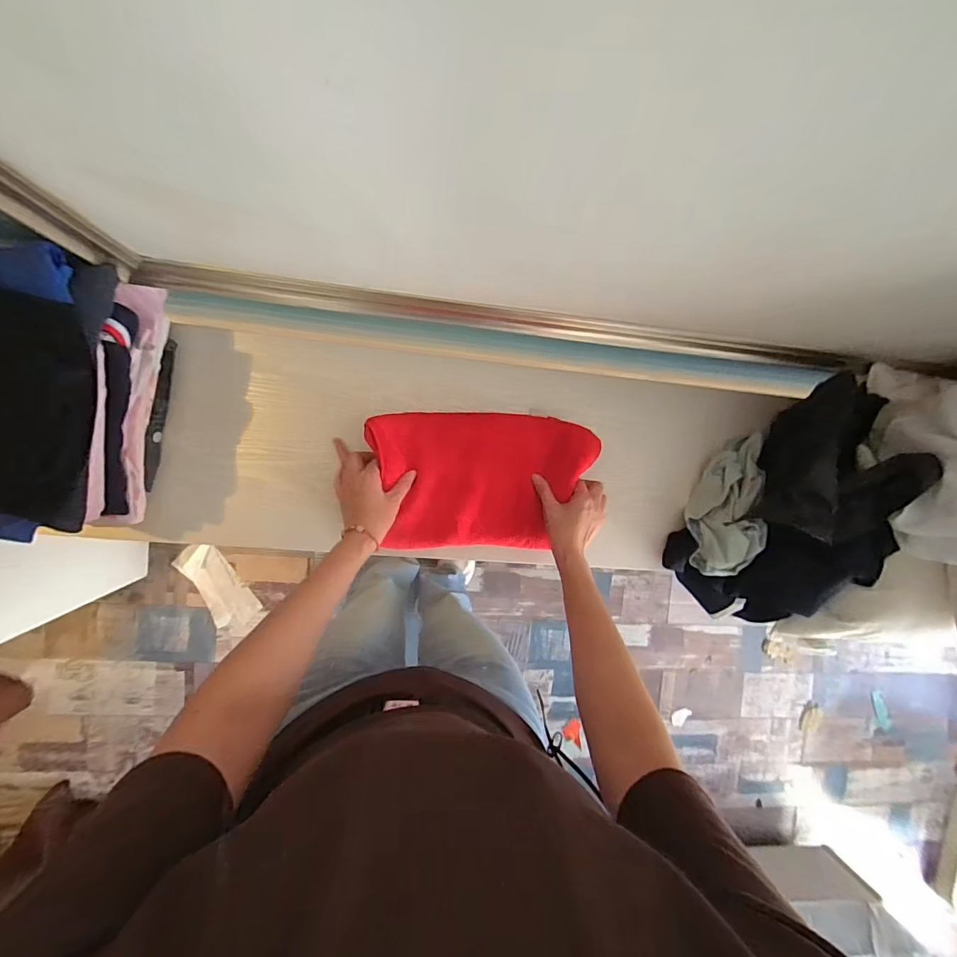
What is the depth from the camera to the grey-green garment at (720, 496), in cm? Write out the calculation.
Edges: (730, 442), (734, 575)
Actual size across the line of sight ≈ 19.9 cm
Size in pixels = √((734 - 730)² + (575 - 442)²) = 133 px
Focal length ≈ 430 px
Distance from the camera = focal length × actual size / size in pixels = 430 × 19.9 / 133 = 64.3 cm
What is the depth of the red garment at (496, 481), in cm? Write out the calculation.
Edges: (364, 439), (601, 441)
Actual size across the line of sight ≈ 32.7 cm
Size in pixels = √((601 - 364)² + (441 - 439)²) = 237 px
Distance from the camera = focal length × actual size / size in pixels = 430 × 32.7 / 237 = 59.3 cm
